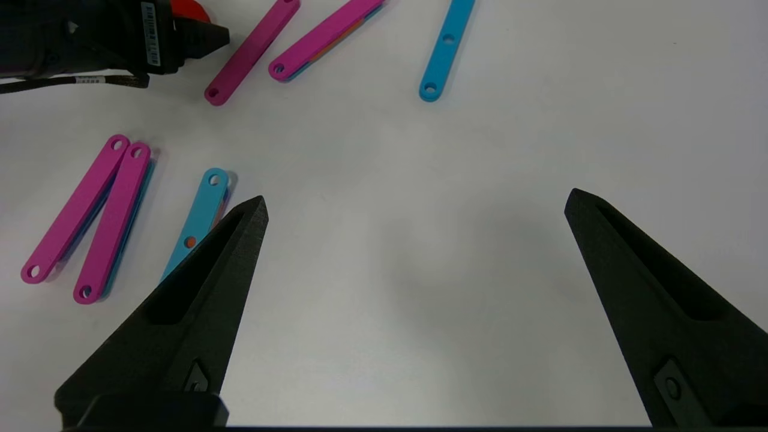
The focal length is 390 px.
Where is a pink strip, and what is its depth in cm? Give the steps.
Position in the image: (121, 200)
Opposite edges: (84, 303), (142, 142)
Apparent size = sqrt((142 - 84)**2 + (303 - 142)**2) = 171 px
Real size ~ 12.8 cm
Distance = focal length * real size / apparent size = 390 * 12.8 / 171 = 29.2 cm
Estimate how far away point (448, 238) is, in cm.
28.0
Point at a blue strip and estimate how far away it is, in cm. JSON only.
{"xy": [449, 48], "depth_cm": 32.1}
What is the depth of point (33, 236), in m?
0.309
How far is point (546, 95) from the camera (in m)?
0.309
